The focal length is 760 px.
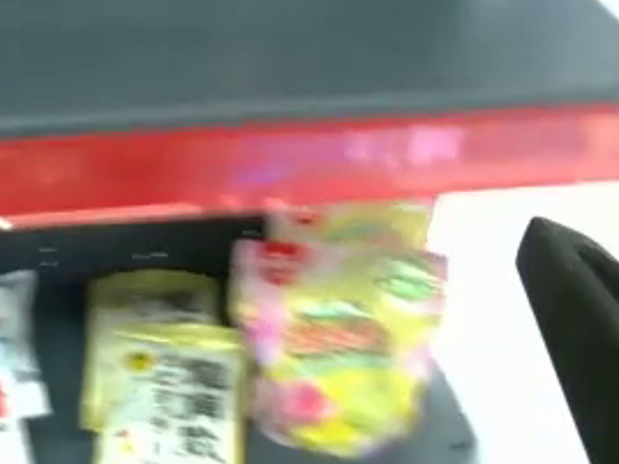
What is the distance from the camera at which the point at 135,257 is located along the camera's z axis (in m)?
0.806

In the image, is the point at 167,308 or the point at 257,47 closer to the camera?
the point at 257,47

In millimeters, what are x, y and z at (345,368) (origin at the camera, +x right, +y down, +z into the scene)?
(29, 116, 653)

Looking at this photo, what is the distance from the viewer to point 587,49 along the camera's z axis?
40.8 cm

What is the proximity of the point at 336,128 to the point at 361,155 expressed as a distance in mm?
18

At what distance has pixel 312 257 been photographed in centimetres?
62.3

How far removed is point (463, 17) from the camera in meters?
0.425

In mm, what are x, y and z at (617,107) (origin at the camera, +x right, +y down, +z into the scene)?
(138, -56, 382)

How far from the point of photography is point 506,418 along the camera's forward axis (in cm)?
142.1

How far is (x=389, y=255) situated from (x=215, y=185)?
0.299 metres

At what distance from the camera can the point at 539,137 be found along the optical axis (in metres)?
0.376

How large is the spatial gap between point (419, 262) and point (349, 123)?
283 mm

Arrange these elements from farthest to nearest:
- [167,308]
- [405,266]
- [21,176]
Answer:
[167,308] → [405,266] → [21,176]

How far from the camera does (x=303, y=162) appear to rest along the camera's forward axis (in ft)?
1.151

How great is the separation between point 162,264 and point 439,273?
327mm

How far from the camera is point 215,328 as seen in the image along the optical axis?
75.3 cm

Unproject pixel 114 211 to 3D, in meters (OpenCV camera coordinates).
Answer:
(-0.087, -0.009, 0.334)

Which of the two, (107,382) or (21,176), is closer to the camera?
(21,176)

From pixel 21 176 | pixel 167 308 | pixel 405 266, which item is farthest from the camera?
pixel 167 308

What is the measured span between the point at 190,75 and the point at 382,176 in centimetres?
10.1

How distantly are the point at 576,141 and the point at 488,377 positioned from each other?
1.168m

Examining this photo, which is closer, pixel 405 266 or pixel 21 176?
pixel 21 176

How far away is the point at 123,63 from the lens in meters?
0.366
